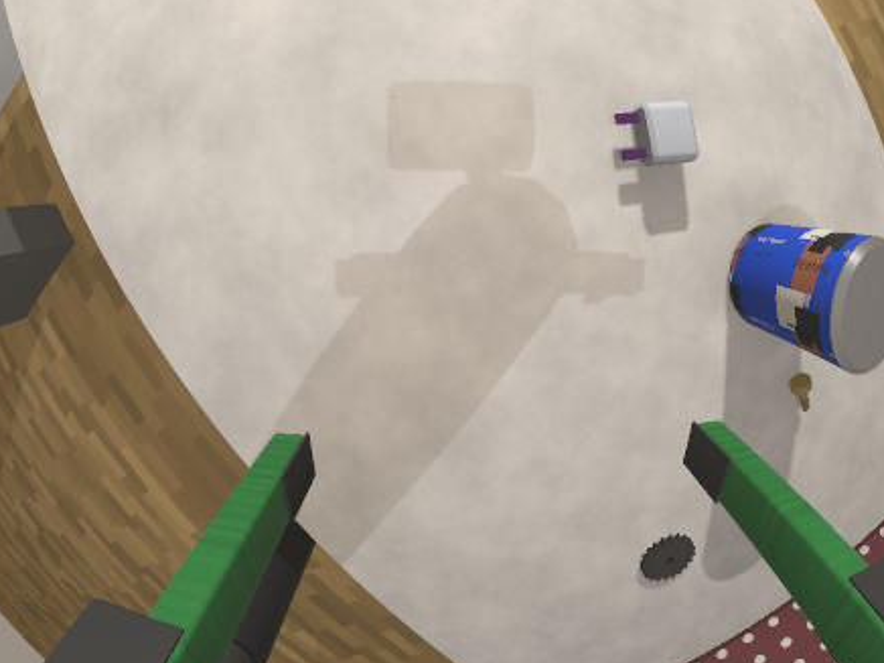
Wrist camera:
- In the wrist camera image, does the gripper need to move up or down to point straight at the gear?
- Down.
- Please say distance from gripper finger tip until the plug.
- About 20.7cm.
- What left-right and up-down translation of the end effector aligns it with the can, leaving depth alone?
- Right 17.1cm; up 3.5cm.
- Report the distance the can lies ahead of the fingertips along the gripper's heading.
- About 6.6cm.
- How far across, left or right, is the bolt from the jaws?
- Right 25.5cm.
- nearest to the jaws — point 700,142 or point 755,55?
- Point 700,142.
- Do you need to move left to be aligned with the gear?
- No.
